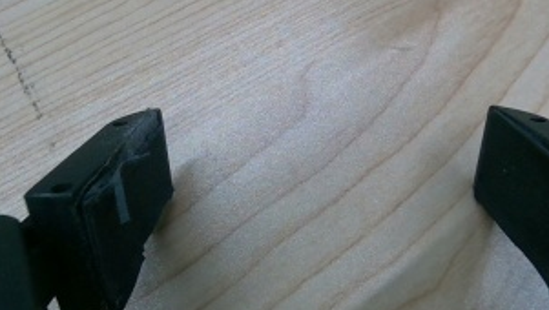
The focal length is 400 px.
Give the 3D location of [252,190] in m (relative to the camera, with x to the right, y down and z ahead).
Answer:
(-0.006, 0.009, 0.106)

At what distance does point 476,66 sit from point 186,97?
0.088 metres

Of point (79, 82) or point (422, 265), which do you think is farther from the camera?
point (79, 82)

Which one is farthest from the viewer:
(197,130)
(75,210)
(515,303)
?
(197,130)

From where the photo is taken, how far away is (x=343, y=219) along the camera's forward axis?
0.334 ft

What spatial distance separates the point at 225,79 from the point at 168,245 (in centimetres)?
5.0

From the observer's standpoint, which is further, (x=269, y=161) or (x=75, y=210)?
(x=269, y=161)

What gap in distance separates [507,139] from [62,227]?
0.277 feet

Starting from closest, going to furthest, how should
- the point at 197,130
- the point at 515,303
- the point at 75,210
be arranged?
the point at 75,210
the point at 515,303
the point at 197,130

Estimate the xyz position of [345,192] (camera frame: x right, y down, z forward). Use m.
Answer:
(0.019, 0.010, 0.104)

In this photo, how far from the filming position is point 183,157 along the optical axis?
110 mm

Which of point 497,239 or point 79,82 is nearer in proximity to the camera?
point 497,239

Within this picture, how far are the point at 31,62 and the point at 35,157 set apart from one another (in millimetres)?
32

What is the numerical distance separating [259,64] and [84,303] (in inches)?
3.07

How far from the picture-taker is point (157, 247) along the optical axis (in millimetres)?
102

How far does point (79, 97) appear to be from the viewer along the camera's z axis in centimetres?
11.9

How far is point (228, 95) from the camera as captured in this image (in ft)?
0.382

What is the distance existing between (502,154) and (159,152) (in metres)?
0.074

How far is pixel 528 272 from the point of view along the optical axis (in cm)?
9.4

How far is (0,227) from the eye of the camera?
65 millimetres

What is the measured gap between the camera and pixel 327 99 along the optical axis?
11.5cm

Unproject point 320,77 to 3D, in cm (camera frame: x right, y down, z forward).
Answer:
(1.4, -2.3, 11.7)

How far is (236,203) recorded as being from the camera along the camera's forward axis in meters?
0.105
